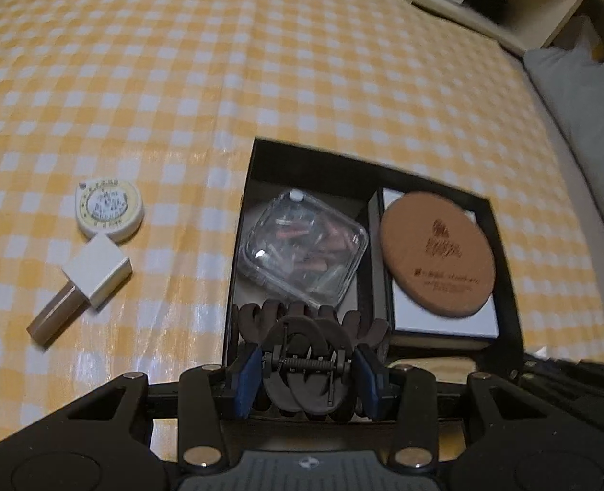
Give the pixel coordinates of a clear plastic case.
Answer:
(302, 249)

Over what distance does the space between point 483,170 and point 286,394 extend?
37.1 cm

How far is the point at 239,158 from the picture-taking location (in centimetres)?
30.1

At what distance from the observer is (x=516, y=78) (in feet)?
1.773

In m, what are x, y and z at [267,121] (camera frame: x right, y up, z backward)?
(-0.033, 0.119, -0.327)

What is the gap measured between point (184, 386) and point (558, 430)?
9.6 centimetres

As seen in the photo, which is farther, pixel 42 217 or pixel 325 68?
pixel 325 68

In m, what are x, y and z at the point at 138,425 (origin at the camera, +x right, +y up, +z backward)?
(-0.040, -0.043, -0.073)

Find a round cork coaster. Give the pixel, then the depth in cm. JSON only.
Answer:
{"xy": [438, 254], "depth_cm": 23.5}

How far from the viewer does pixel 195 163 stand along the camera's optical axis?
0.941ft

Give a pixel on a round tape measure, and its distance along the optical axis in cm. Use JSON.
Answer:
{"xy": [110, 209], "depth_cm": 23.0}

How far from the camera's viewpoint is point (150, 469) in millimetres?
52

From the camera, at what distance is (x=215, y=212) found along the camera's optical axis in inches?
10.74

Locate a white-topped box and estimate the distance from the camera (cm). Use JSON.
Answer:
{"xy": [445, 327], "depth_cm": 21.8}

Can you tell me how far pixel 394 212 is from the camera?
24.5 cm

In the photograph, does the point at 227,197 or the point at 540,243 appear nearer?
the point at 227,197

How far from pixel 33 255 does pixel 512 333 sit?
35.3 centimetres

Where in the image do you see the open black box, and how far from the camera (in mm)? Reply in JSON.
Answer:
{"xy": [308, 154], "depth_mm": 246}

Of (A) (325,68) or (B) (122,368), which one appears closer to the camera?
(B) (122,368)

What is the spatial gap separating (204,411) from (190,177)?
23.4 cm

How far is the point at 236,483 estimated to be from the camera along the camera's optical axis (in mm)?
51

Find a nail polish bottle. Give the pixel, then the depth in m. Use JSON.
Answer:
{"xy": [87, 283], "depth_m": 0.198}

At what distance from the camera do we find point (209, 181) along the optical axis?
28.4 cm
